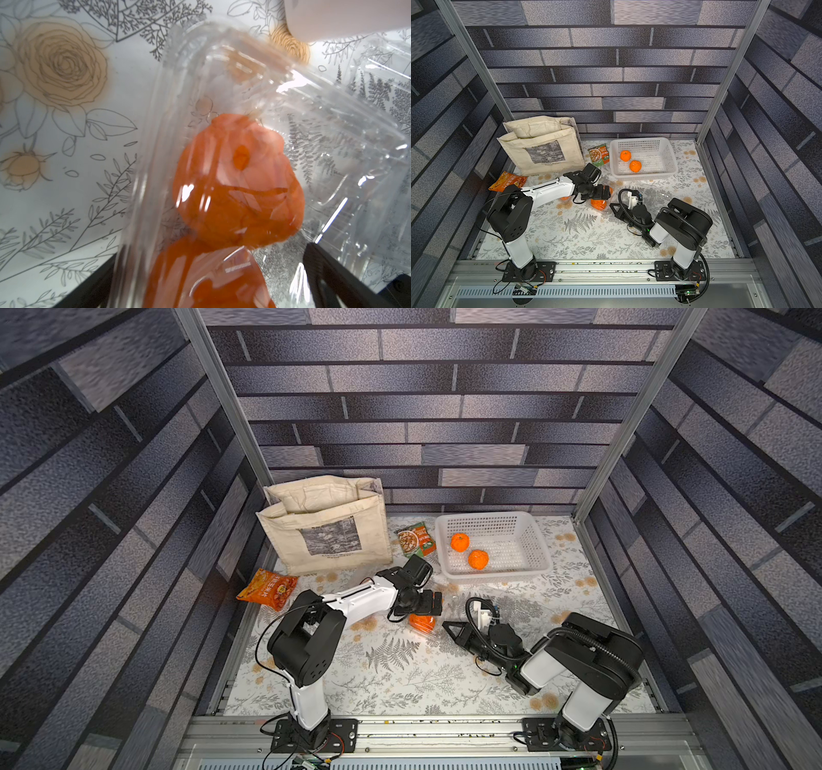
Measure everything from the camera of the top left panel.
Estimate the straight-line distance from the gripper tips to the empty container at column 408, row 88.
262mm.
